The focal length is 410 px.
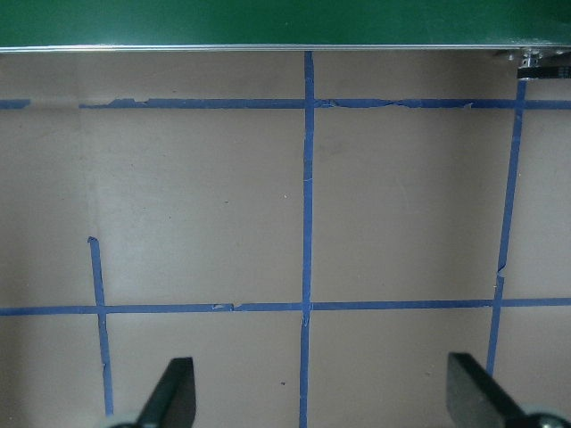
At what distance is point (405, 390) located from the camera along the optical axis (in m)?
0.537

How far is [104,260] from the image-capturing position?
487mm

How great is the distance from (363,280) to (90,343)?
34.3cm

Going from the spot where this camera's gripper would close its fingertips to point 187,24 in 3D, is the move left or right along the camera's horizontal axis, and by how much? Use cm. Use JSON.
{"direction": "left", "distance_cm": 10.1}

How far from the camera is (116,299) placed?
1.632ft

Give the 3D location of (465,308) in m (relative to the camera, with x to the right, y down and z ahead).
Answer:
(0.222, 0.117, 0.517)

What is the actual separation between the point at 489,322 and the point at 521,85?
0.288m

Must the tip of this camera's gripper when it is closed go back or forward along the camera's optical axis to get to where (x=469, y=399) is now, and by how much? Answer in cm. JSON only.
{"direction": "back", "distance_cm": 3.4}

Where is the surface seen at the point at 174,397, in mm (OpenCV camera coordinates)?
(-33, 54, 121)

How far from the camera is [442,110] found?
1.531 ft

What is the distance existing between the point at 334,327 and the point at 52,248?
34.8cm

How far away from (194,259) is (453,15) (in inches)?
14.56

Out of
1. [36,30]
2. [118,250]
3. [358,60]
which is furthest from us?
[118,250]

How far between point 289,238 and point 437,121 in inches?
8.47

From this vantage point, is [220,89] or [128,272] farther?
[128,272]

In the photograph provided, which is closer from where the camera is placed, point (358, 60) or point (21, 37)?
point (21, 37)

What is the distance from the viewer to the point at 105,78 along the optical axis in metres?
0.445

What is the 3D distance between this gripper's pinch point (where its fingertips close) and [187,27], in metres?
0.324

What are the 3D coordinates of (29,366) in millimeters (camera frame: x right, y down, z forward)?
(-319, 190, 511)

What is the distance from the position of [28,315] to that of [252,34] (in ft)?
1.369

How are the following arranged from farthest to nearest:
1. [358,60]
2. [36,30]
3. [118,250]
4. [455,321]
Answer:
[455,321] → [118,250] → [358,60] → [36,30]

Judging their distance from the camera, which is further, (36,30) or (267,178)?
(267,178)

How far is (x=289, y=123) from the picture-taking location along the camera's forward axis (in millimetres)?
463

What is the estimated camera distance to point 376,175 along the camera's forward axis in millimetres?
479

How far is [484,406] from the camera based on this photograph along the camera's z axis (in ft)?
0.381

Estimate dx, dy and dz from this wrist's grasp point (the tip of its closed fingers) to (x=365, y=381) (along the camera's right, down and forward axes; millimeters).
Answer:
(88, 157, 372)

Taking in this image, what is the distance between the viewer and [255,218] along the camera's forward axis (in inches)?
19.05
